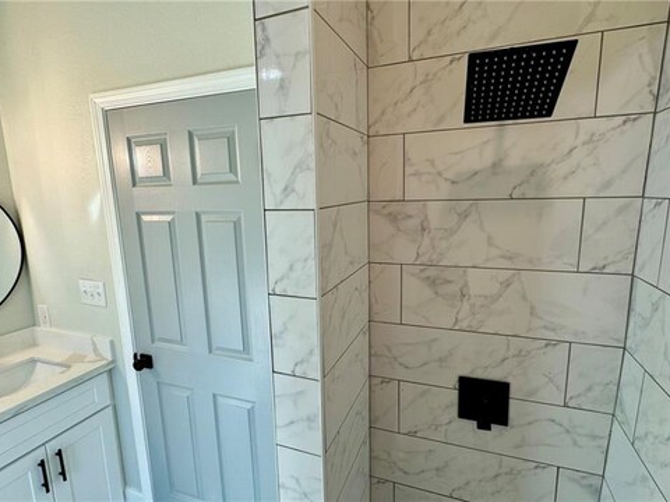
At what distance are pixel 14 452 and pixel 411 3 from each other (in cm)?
203

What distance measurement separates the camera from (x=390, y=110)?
96 centimetres

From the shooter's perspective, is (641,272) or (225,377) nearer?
(641,272)

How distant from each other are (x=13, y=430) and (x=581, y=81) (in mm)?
2130

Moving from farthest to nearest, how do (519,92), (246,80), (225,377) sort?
(225,377) > (246,80) > (519,92)

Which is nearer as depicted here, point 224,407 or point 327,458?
point 327,458

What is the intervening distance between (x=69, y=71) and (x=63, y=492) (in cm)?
177

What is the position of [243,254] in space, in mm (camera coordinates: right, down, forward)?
(-335, 13, 1231)

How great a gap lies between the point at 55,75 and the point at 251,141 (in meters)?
1.02

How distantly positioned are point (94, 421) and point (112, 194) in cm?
104

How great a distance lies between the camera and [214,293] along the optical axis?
1.30 metres

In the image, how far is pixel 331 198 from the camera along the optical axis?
771 millimetres

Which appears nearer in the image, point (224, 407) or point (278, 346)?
point (278, 346)

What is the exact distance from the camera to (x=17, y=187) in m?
1.65

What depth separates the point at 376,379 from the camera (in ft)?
3.62

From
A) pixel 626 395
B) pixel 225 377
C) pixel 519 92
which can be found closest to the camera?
pixel 519 92

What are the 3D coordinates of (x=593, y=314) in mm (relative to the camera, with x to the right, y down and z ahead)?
(673, 166, 875)

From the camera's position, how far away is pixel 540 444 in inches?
38.3

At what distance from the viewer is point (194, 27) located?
116cm

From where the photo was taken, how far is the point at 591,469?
0.94 m

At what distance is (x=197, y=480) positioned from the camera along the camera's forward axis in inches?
59.1

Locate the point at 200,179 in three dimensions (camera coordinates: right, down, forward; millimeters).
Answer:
(-499, -265, 1248)

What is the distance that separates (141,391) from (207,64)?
141 centimetres
